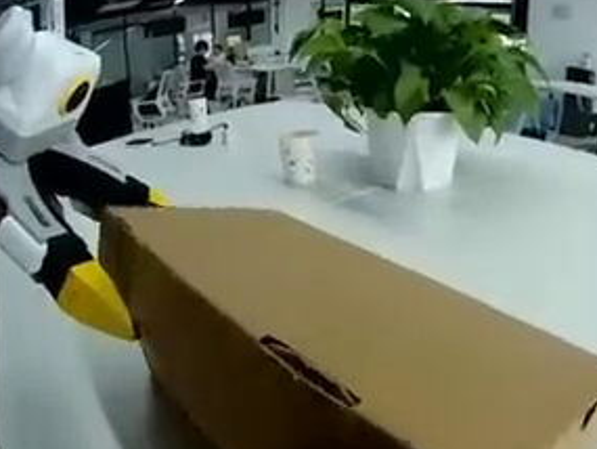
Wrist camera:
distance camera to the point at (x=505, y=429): 9.0 centimetres
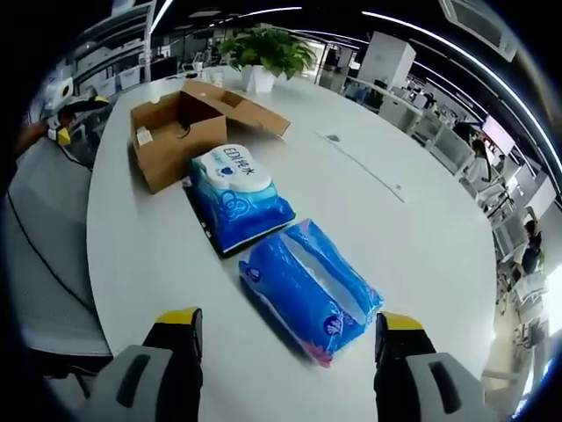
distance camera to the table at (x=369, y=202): 32.2 centimetres
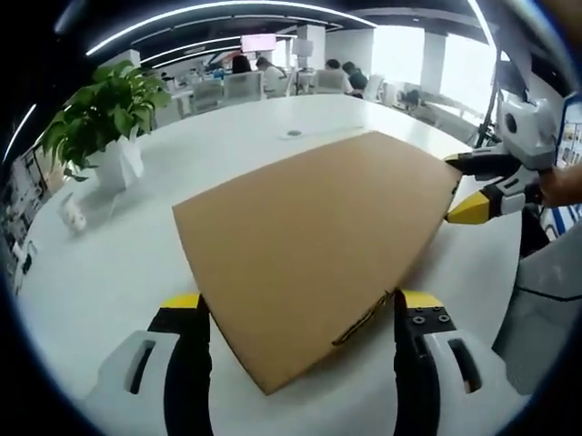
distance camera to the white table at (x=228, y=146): 44.0 centimetres
